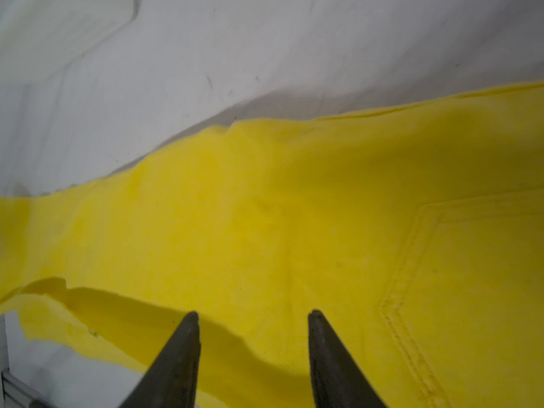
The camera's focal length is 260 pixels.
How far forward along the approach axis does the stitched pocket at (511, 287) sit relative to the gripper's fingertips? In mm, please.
approx. 25 millimetres
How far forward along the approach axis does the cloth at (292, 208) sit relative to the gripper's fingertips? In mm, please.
approx. 88 millimetres
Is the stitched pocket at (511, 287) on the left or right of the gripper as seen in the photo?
right
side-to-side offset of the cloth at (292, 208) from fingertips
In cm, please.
right 3.0 centimetres
